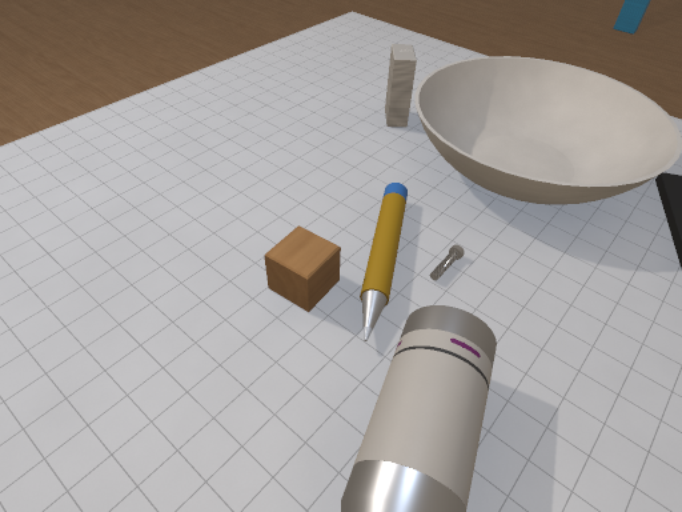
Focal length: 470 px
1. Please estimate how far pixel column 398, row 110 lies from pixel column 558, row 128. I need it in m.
0.14 metres
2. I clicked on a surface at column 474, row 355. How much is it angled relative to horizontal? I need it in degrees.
32°
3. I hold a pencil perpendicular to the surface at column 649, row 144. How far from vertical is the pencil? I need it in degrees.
56°
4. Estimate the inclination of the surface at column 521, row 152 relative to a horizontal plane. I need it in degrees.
0°
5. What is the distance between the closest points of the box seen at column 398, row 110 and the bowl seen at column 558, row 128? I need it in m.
0.01 metres
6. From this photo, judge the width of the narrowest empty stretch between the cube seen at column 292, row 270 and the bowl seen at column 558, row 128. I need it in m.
0.10 metres
